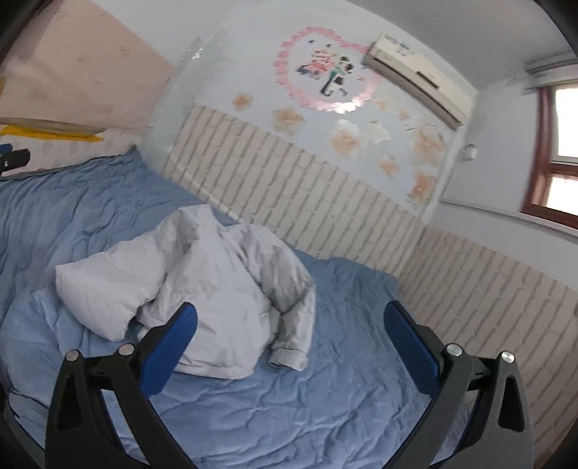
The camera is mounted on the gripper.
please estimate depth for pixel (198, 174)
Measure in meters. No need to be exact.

1.41

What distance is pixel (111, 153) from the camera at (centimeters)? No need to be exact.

104

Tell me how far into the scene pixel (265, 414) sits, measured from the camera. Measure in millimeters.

353

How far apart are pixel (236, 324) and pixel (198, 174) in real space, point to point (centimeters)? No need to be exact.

124

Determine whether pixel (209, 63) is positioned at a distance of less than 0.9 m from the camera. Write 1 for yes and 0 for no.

0

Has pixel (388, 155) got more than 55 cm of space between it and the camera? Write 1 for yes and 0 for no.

1

